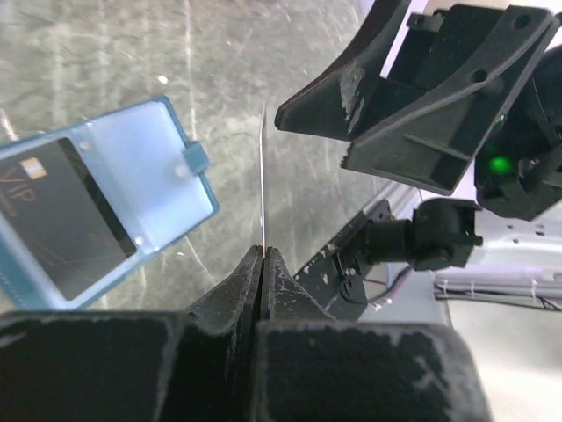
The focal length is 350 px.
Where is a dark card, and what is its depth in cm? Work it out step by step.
Pixel: (54, 204)
Opposite edges: (22, 154), (99, 278)
Apparent size = √((99 - 22)² + (278 - 154)²) = 146 px
Physical size ≈ 8.4 cm
Distance = focal length × physical size / apparent size = 350 × 8.4 / 146 = 20.1 cm
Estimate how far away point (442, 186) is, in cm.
20.2
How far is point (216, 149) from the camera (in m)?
0.315
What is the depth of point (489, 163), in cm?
28.6
